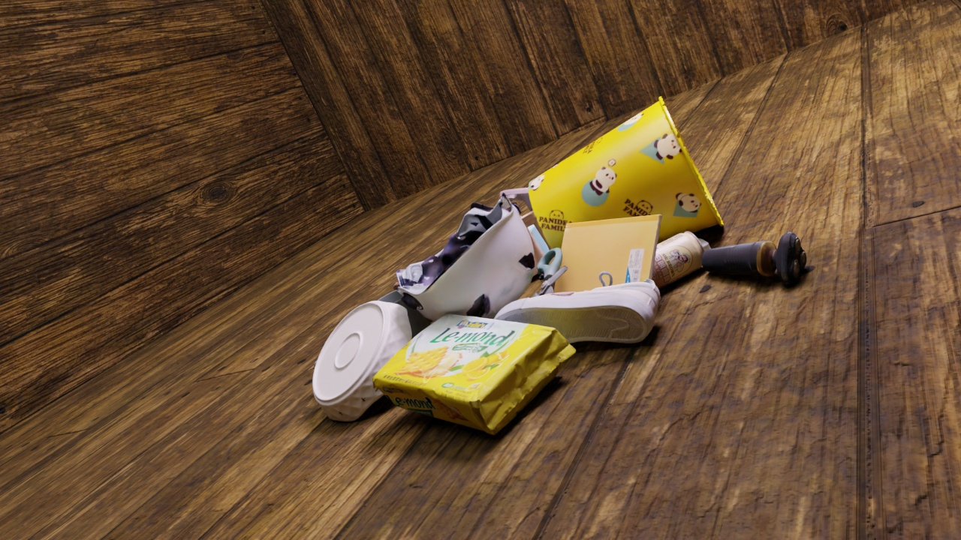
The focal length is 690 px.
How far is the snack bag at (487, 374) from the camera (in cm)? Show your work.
Edge pixels: (374, 383), (574, 349)
Physical size parallel to the image plane ≈ 26.0 cm
Size in the image = sqrt((574 - 374)^2 + (383 - 349)^2) = 203 px
Distance from the camera = focal length * physical size / size in the image = 690 * 26.0 / 203 = 88.4 cm
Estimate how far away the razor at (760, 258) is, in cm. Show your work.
Edge pixels: (703, 268), (802, 247)
Physical size parallel to the image plane ≈ 13.0 cm
Size in the image = sqrt((802 - 703)^2 + (268 - 247)^2) = 101 px
Distance from the camera = focal length * physical size / size in the image = 690 * 13.0 / 101 = 88.8 cm
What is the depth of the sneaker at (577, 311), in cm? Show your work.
Edge pixels: (495, 318), (659, 296)
Physical size parallel to the image plane ≈ 22.0 cm
Size in the image = sqrt((659 - 495)^2 + (318 - 296)^2) = 165 px
Distance from the camera = focal length * physical size / size in the image = 690 * 22.0 / 165 = 92.0 cm
